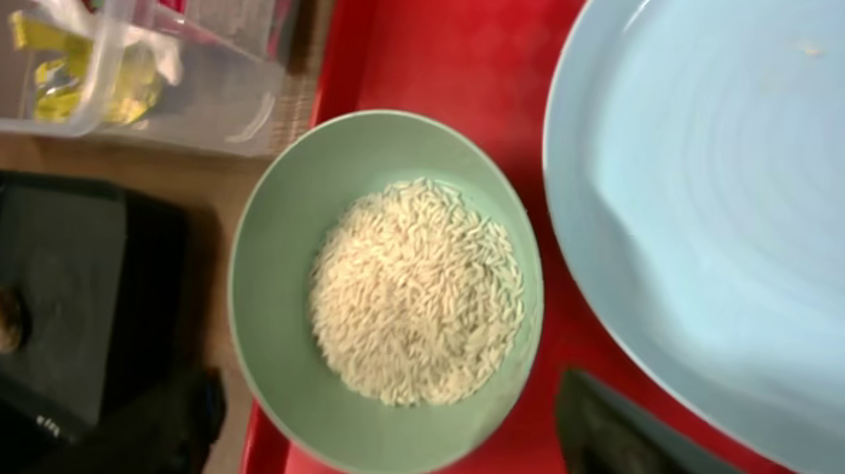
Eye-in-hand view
[request] gripper pushed 320 millimeters where it points... still short of the red tray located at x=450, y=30? (yes/no)
[reply] No
[request] aligned with the red tray within 50 millimeters? (yes/no)
[reply] No
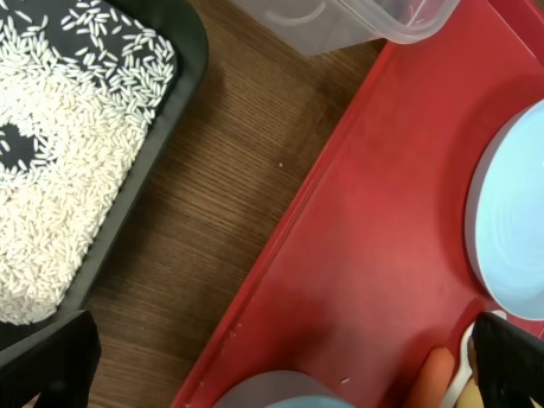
[request] gripper pushed 81 millimeters where it points... still short of the red tray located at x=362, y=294? (yes/no)
[reply] Yes
[request] aligned with the red tray within 51 millimeters? (yes/no)
[reply] No
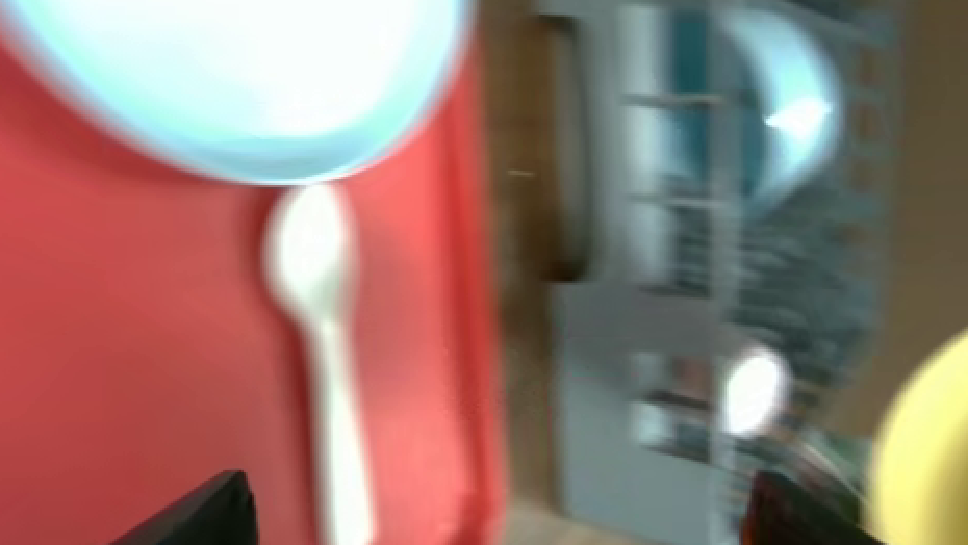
[request] gripper pushed 190 millimeters where it points... still short of the red tray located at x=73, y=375? (yes/no)
[reply] No
